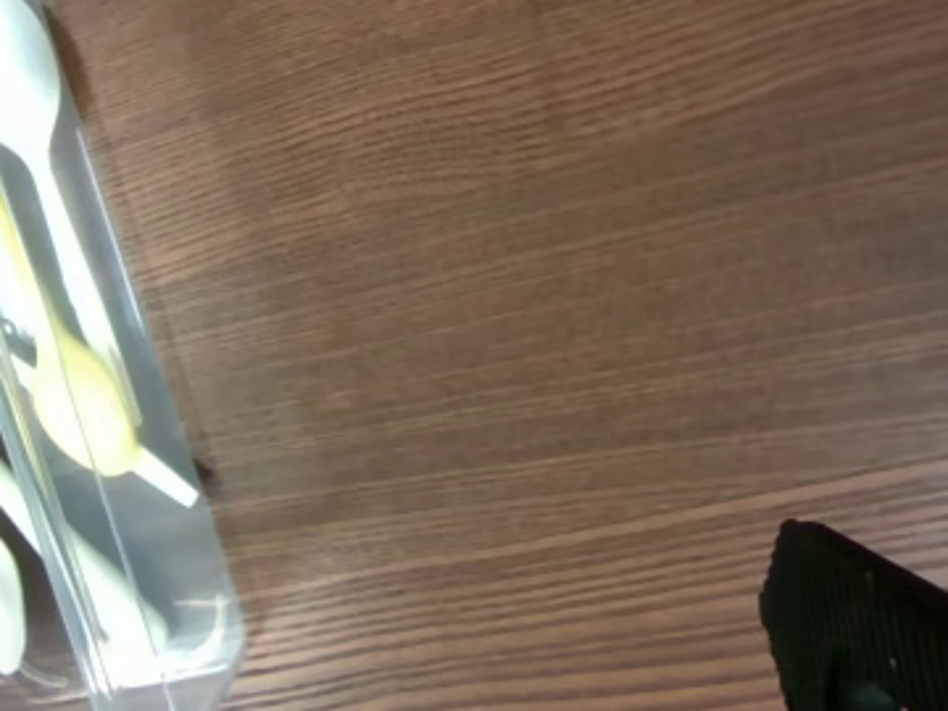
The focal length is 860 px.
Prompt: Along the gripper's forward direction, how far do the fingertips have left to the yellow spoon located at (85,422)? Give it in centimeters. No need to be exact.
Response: Roughly 18 cm.

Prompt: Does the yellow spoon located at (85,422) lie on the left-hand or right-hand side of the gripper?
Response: From what I can see, left.

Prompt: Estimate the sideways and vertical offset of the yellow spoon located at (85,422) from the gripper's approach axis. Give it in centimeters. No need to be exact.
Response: It's 10 cm to the left and 11 cm down in the gripper's frame.

